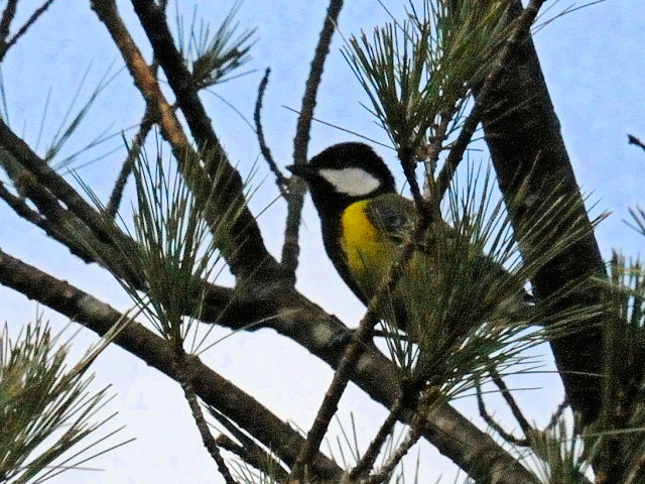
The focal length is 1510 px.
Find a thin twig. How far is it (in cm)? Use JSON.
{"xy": [263, 141], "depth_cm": 49.4}
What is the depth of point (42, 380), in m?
0.318
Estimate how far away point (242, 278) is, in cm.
45.7
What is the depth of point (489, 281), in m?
0.323
